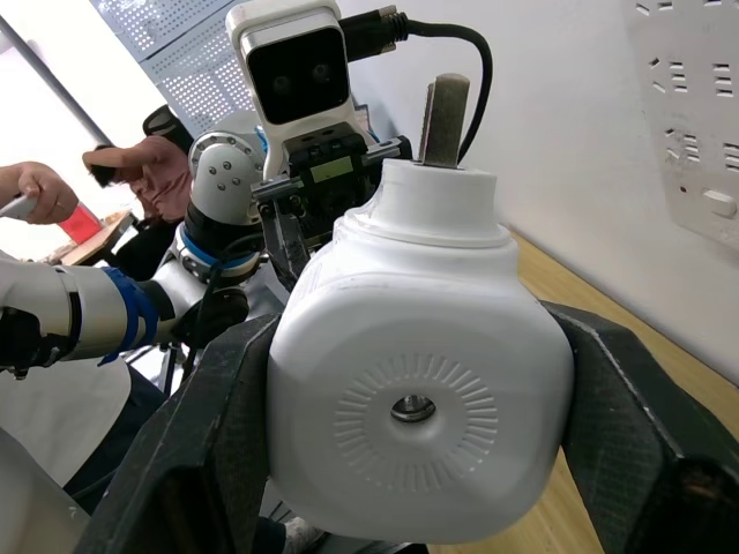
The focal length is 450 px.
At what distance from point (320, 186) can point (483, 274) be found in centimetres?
13.7

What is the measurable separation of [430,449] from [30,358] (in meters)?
0.300

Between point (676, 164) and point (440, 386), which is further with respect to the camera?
point (676, 164)

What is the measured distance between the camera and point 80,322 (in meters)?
0.302

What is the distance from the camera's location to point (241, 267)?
0.358 metres

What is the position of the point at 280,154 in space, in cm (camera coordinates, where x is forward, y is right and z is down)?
(21.2, -4.1, -5.9)

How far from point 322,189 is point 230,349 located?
0.448 feet

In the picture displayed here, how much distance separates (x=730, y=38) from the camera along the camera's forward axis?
7.31 inches

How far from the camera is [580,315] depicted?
87mm

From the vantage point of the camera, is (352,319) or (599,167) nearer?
(352,319)

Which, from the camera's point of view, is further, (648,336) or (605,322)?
(648,336)

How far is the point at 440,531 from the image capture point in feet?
0.286

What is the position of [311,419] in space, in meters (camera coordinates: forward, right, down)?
(0.079, -0.010, 0.025)

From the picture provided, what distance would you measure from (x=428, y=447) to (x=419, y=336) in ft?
0.076

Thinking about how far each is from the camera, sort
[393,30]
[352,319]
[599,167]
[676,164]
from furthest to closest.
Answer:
1. [599,167]
2. [676,164]
3. [393,30]
4. [352,319]

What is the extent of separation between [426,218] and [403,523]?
58 millimetres

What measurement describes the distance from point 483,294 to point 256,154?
249 mm

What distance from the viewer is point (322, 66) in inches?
7.42

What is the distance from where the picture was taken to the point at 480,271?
0.258 ft

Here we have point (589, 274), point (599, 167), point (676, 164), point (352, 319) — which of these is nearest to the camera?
point (352, 319)

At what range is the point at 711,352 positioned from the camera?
39.6cm

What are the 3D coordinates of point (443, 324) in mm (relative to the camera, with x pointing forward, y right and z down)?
(74, 13, 8)

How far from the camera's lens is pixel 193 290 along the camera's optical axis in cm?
35.4
